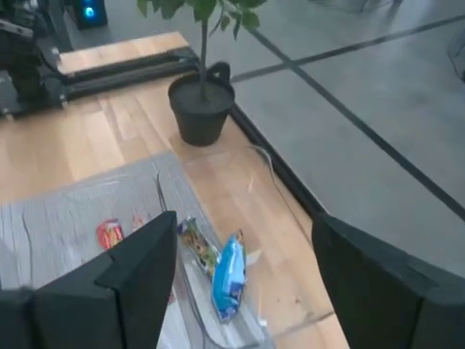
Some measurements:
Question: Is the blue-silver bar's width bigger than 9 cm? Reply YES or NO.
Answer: NO

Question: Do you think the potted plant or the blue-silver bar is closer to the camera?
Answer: The blue-silver bar, by the look of it.

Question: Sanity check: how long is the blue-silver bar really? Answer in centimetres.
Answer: close to 10.9 cm

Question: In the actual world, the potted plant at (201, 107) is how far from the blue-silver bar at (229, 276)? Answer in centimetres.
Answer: ~29.6 cm

